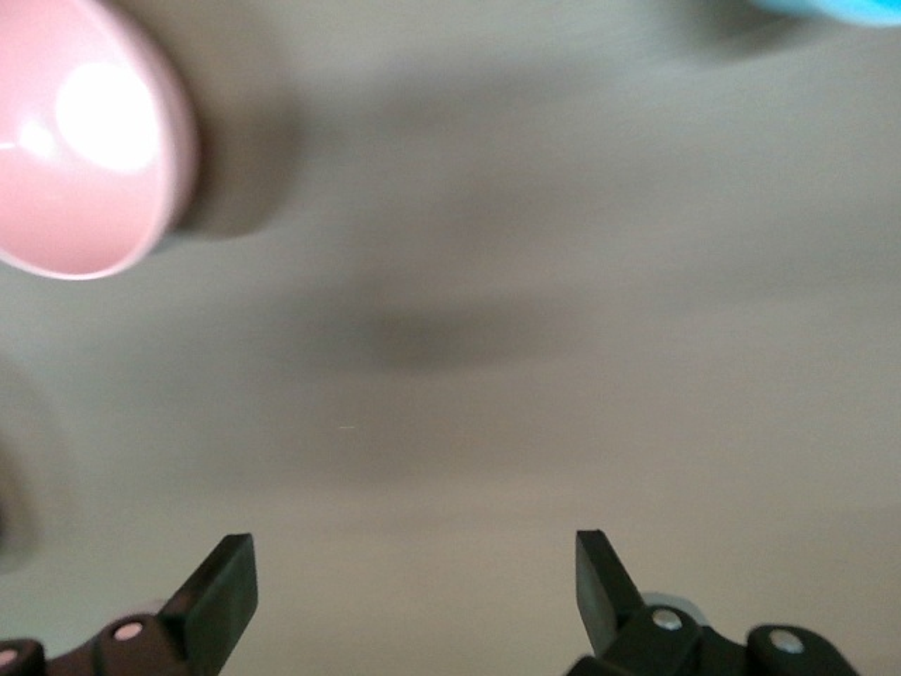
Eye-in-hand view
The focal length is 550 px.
The round pale pink plate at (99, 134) closer than 20 inches to the fingertips? Answer: yes
